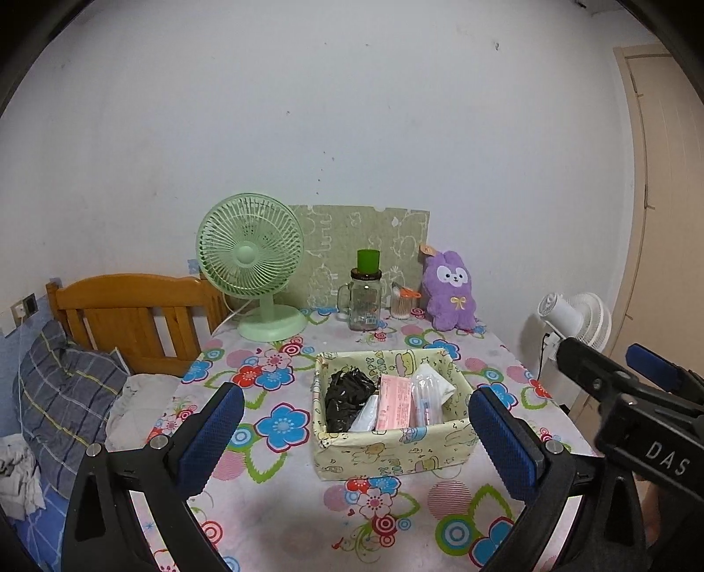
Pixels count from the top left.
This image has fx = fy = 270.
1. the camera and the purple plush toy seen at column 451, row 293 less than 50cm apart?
No
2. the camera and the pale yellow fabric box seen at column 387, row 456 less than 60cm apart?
Yes
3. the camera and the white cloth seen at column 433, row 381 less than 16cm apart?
No
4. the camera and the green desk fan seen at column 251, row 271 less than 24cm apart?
No
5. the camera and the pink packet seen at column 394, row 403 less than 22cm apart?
No
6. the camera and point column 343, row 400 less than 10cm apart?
No
